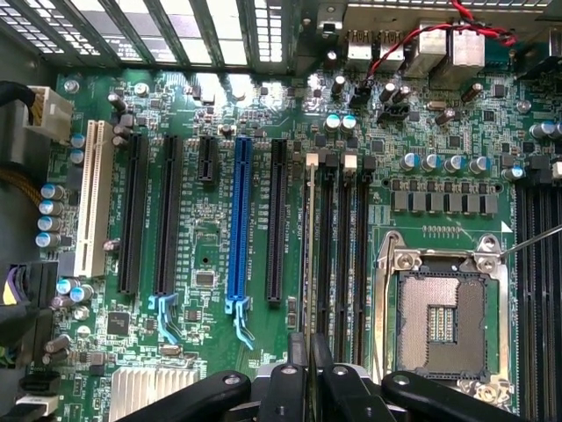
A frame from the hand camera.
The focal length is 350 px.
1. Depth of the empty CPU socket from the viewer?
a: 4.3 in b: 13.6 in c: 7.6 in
c
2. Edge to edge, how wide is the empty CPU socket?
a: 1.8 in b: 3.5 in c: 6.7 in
a
